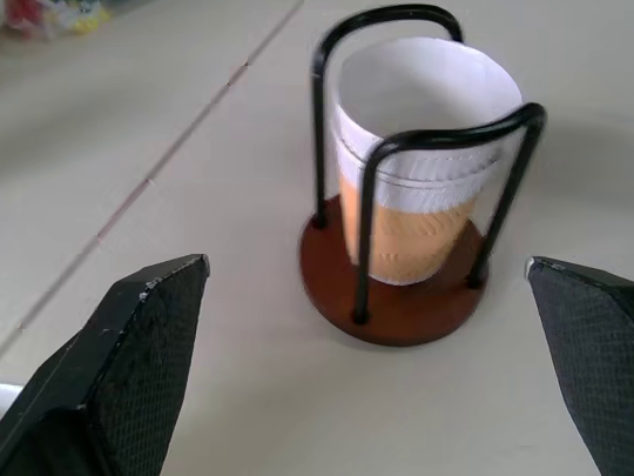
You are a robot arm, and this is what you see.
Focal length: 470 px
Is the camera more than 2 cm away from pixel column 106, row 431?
yes
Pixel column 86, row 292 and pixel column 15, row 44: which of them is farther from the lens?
pixel column 15, row 44
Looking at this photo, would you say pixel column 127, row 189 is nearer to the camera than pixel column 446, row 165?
no
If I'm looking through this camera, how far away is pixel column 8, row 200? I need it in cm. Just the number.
27.9
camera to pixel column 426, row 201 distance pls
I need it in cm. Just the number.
17.2
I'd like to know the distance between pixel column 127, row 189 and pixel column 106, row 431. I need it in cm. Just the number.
24.8
